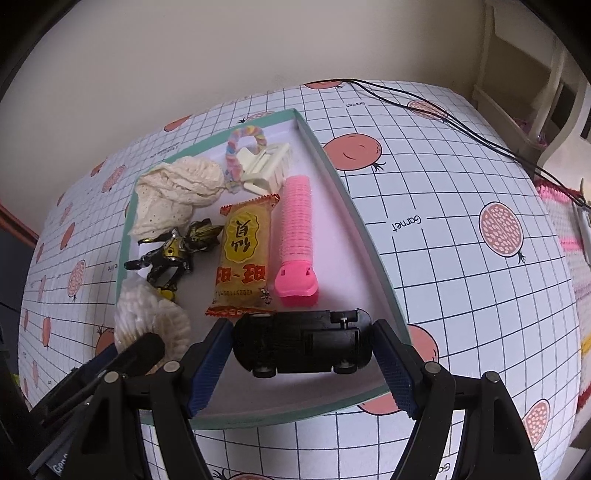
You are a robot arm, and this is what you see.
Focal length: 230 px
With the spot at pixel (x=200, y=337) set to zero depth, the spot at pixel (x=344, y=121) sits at 3.3 in.
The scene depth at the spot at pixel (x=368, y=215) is 7.5 in.
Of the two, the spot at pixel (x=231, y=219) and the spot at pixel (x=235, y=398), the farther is the spot at pixel (x=231, y=219).
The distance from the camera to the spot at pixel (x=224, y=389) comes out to 5.9 in.
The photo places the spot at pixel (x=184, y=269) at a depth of 7.2 in.
